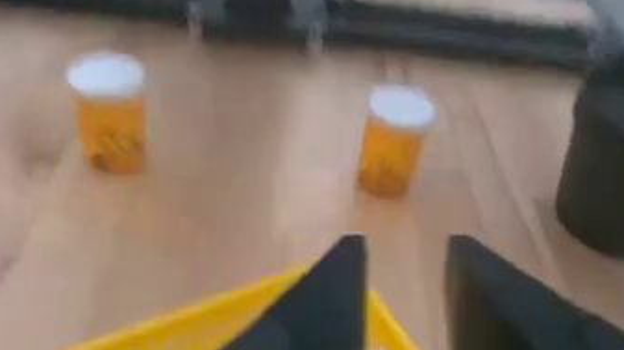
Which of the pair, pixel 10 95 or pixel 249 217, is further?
pixel 10 95

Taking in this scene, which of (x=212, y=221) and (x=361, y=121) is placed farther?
(x=361, y=121)

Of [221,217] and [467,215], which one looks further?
[467,215]

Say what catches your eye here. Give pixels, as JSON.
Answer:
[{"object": "basket", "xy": [228, 332]}]

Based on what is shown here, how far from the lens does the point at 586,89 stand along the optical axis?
14.93 inches

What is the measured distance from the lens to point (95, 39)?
0.534 meters

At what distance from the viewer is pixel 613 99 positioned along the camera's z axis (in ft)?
1.291

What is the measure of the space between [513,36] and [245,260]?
1.297 ft

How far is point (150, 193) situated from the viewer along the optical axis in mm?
400

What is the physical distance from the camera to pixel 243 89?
0.505m

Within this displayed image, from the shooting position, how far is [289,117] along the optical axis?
483mm

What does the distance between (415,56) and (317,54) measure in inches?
3.86

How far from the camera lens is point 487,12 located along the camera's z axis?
644 mm

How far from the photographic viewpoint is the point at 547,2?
70.3 centimetres

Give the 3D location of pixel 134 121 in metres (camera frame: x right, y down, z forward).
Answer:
(-0.113, -0.034, 0.391)

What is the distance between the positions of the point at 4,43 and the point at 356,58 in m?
0.302

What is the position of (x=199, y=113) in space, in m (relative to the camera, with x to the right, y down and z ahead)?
(-0.087, -0.047, 0.473)

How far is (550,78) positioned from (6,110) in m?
0.483
